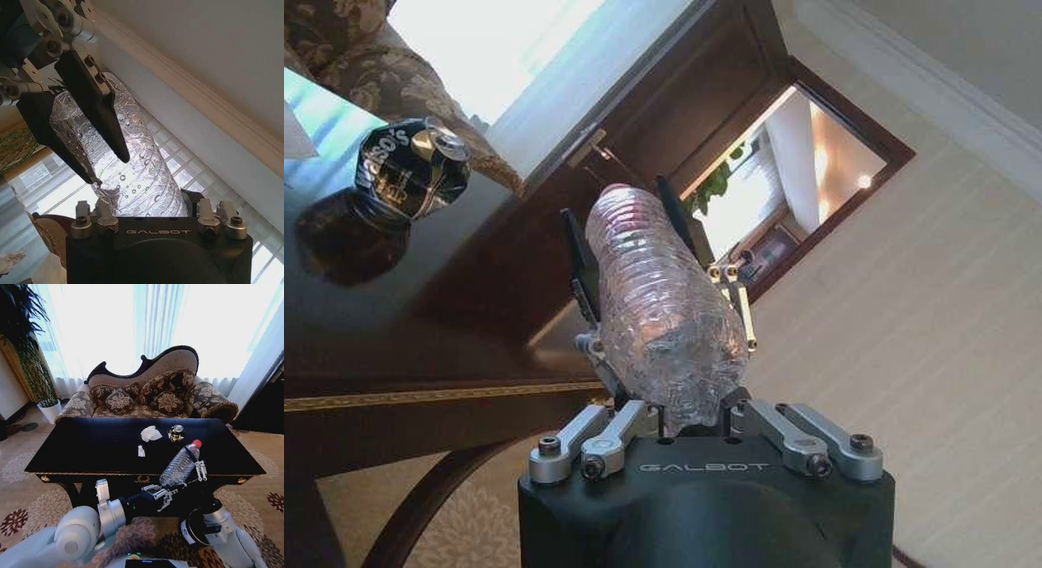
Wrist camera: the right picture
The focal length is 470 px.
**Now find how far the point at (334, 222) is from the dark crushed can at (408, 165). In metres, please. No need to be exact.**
0.10 m

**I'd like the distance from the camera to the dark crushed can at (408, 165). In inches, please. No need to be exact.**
18 in

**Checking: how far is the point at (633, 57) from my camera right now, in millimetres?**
2190 mm

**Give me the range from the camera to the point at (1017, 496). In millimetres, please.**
2020 mm

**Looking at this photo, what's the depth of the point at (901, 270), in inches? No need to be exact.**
92 in

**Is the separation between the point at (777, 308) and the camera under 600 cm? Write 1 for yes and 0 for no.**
1

